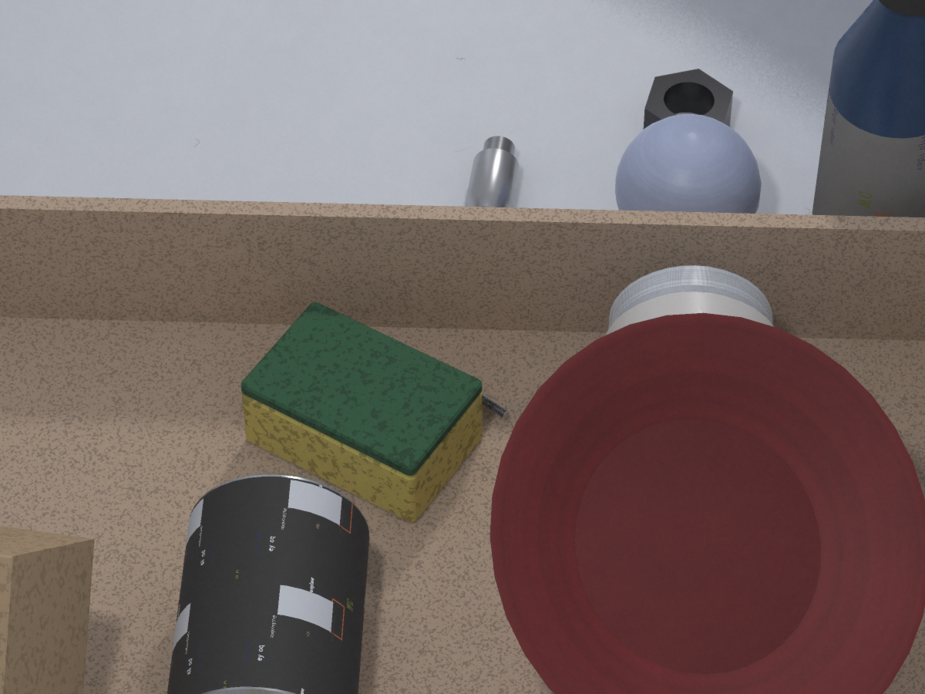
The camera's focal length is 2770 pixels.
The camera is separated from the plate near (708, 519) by 1.10 meters.
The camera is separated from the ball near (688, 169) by 1.23 meters.
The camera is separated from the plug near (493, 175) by 1.29 meters.
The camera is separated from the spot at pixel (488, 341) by 1.25 meters.
